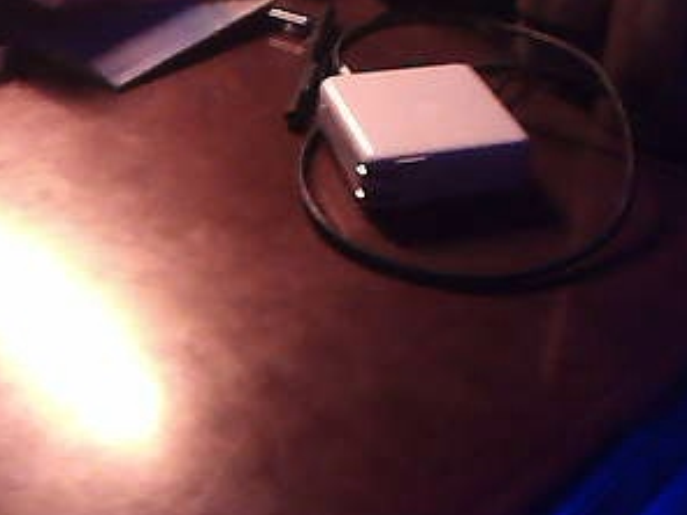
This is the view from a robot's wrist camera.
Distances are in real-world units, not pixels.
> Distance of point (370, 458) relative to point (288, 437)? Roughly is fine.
3 centimetres.
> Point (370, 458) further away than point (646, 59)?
No.
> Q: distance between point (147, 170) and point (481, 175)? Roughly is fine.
15 centimetres.
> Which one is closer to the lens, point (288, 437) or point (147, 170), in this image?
Point (288, 437).
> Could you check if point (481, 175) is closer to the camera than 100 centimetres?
Yes.
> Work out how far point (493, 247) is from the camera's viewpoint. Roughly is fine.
45 centimetres.
